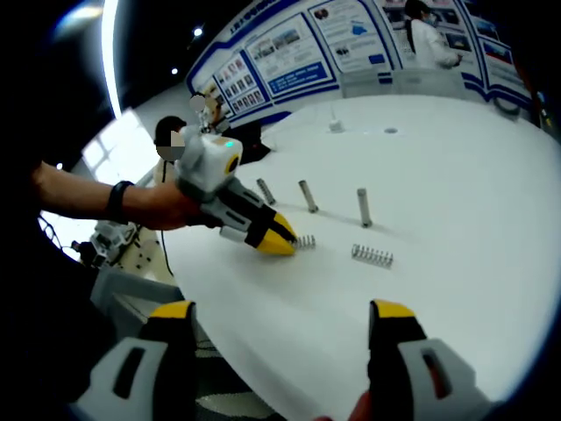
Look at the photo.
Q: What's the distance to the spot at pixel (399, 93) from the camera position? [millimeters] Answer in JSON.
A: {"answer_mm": 671}
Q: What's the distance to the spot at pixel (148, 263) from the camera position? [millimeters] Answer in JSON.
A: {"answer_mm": 2016}
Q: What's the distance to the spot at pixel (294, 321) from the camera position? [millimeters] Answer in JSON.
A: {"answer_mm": 178}
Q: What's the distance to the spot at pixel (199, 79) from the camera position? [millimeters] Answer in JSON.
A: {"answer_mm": 2879}
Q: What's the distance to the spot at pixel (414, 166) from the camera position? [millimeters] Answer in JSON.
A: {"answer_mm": 269}
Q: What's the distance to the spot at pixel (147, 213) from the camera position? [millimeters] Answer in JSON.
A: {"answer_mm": 194}
